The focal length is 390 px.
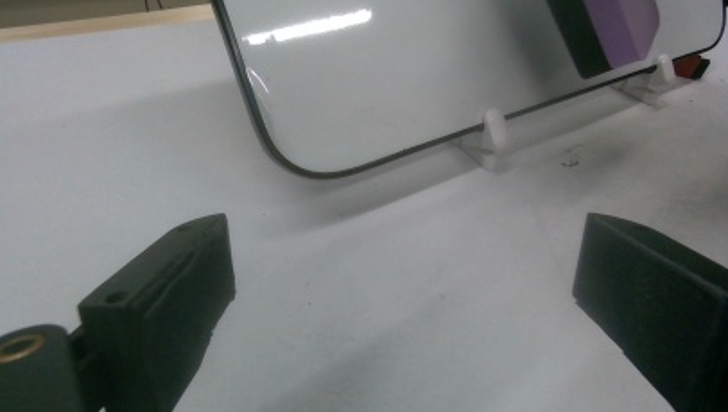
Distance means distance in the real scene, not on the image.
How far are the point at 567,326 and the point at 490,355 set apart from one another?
0.039 metres

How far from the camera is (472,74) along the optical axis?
21.3 cm

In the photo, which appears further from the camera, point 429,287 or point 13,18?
point 13,18

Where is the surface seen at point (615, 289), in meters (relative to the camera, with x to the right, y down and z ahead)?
(0.053, 0.018, 0.082)

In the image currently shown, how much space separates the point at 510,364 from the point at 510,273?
0.145 ft

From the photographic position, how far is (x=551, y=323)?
16.6 cm

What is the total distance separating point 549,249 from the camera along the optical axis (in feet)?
0.634

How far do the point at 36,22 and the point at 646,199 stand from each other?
148.0cm

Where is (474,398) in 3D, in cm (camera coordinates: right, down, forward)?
(4.1, 7.2, 14.4)

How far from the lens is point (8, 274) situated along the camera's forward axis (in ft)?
0.549

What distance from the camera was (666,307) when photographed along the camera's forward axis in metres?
0.070

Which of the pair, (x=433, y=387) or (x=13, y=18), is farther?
(x=13, y=18)

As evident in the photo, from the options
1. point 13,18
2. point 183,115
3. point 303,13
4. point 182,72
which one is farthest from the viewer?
point 13,18

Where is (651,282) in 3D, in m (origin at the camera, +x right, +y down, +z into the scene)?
(0.054, 0.014, 0.073)

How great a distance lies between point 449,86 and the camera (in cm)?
20.7

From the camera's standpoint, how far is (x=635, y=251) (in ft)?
0.250

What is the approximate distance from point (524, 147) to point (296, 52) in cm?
15.7

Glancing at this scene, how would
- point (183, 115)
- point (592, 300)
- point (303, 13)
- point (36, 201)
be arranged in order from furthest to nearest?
point (183, 115), point (36, 201), point (303, 13), point (592, 300)

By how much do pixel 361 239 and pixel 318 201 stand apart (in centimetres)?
3.3

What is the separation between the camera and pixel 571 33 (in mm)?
185

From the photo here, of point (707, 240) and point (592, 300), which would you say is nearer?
point (592, 300)

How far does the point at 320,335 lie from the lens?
0.157 meters

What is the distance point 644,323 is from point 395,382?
9.4cm
